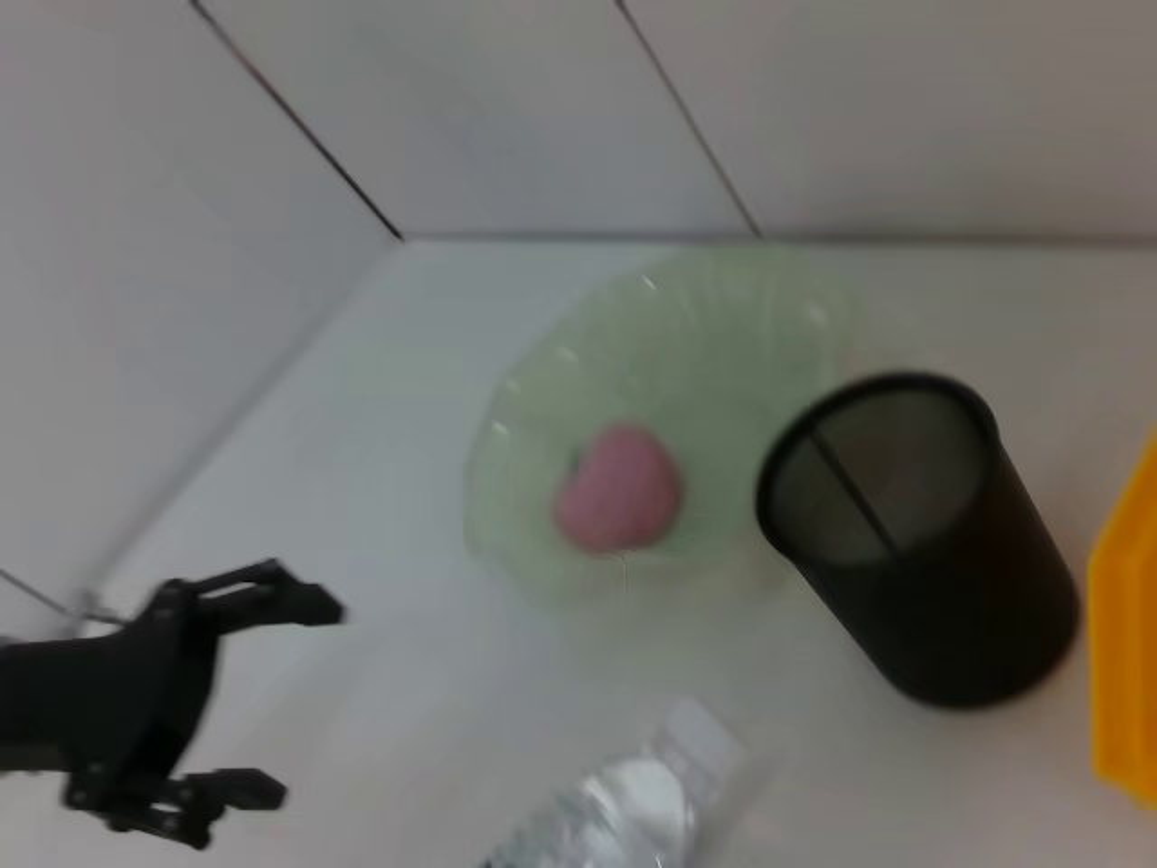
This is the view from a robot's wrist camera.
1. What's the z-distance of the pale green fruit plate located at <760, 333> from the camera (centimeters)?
Around 57.7 centimeters
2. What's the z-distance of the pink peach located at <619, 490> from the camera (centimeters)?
Around 52.1 centimeters
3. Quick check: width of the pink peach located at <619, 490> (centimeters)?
Around 5.6 centimeters
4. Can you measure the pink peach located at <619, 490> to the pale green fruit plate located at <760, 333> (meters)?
Around 0.124 meters
